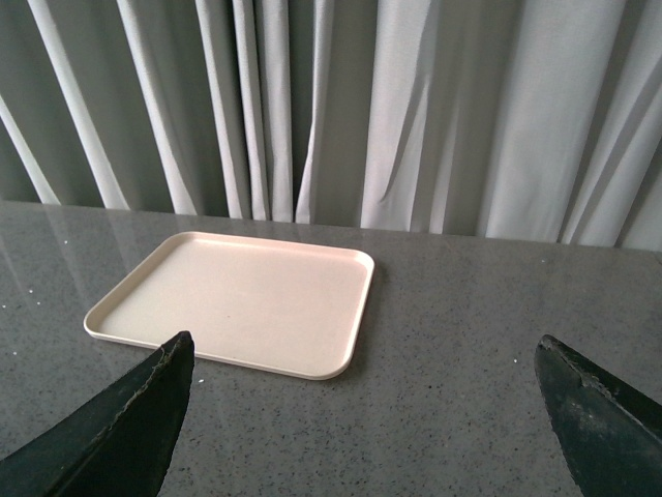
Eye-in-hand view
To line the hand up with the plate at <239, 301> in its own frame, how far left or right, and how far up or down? 12.0 centimetres left and 23.1 centimetres down
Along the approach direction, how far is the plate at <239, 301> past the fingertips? 32.6 centimetres
